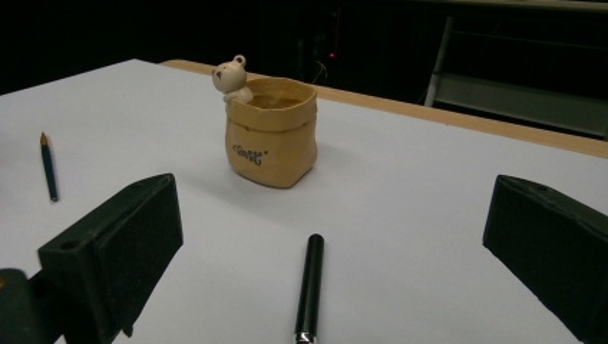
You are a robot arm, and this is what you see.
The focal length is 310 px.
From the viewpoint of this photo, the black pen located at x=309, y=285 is 184 millimeters away.
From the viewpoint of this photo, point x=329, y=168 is 305 millimeters away.
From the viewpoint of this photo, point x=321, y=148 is 336 millimeters away.
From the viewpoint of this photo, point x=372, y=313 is 180 millimeters away.
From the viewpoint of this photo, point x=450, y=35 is 1426 millimeters away.
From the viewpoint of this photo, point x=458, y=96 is 1554 millimeters away.
